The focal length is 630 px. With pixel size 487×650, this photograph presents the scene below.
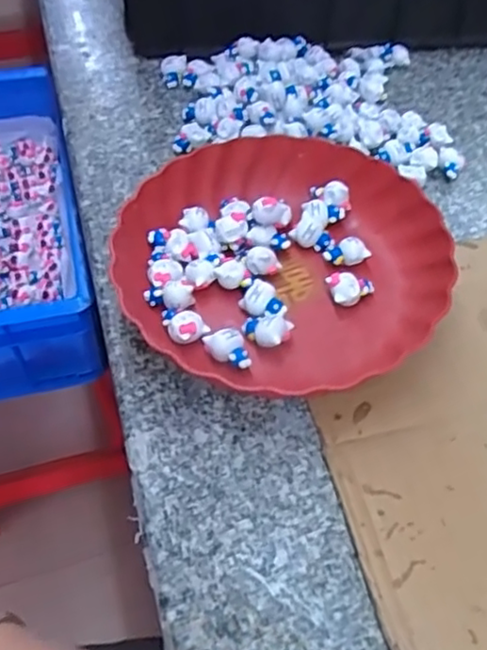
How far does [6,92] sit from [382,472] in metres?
0.709

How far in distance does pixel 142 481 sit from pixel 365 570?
0.145 metres

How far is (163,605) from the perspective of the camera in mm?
371

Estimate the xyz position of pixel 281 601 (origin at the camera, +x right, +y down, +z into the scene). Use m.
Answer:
(0.023, 0.157, 0.372)

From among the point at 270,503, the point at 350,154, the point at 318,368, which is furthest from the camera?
the point at 350,154

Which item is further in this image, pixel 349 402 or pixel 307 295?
pixel 307 295

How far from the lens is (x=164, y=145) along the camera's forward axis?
0.586 metres

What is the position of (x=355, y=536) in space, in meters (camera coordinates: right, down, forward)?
(0.068, 0.125, 0.381)

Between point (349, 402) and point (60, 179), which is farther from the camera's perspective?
point (60, 179)

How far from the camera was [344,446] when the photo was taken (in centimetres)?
41.7

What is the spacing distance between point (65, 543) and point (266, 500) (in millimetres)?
801

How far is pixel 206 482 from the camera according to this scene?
16.16 inches

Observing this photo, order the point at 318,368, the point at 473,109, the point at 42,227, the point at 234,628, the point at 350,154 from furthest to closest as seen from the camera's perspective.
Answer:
the point at 42,227
the point at 473,109
the point at 350,154
the point at 318,368
the point at 234,628

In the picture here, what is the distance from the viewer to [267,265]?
0.484m

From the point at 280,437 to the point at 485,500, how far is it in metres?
0.138

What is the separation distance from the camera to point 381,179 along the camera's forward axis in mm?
509

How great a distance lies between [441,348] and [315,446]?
0.122 m

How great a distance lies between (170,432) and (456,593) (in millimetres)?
200

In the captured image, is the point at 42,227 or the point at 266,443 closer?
the point at 266,443

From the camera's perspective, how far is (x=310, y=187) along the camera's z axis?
1.740 feet

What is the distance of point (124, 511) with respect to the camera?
1.101 meters

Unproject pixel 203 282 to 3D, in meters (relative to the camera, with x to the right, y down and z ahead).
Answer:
(-0.029, -0.033, 0.474)

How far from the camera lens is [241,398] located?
1.450ft
